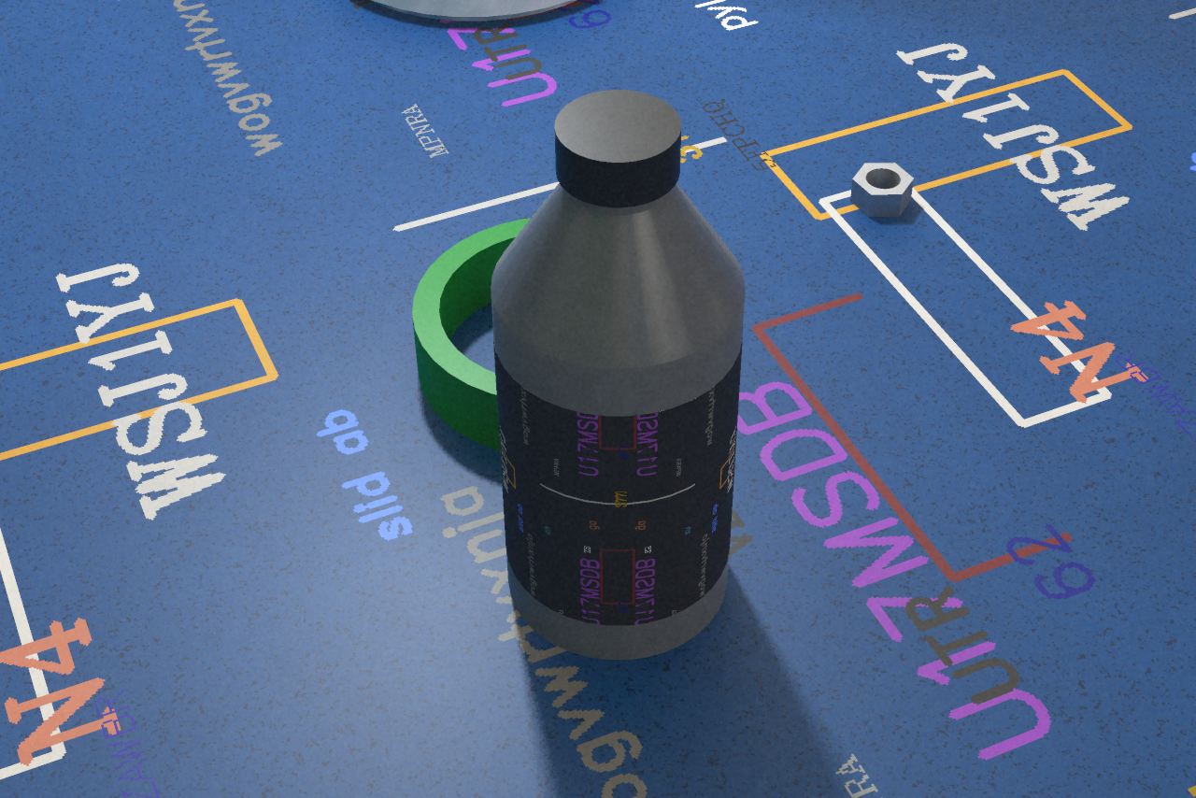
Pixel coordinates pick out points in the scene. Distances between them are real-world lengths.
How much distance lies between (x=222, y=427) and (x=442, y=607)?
0.107 metres

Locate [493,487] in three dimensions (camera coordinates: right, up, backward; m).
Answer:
(-0.032, -0.027, -0.573)

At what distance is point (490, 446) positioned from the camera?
0.586 meters

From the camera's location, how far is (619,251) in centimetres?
44.2

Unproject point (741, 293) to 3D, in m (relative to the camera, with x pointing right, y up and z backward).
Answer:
(0.036, 0.026, -0.466)

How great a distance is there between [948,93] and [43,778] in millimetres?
431

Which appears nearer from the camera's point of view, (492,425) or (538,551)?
(538,551)

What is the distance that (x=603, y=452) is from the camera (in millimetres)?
467

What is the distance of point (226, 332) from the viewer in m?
0.628

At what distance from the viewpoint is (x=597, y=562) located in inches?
19.52

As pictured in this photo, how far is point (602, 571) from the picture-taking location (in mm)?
498

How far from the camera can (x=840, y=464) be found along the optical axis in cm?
58.0

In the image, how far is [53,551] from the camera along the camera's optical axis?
555mm

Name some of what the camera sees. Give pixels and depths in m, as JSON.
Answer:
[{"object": "bottle", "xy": [618, 391], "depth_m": 0.453}]

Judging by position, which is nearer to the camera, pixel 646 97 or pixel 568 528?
pixel 646 97

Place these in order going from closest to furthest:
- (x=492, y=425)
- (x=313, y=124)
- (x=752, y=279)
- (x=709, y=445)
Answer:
1. (x=709, y=445)
2. (x=492, y=425)
3. (x=752, y=279)
4. (x=313, y=124)

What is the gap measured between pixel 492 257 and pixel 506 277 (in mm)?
165
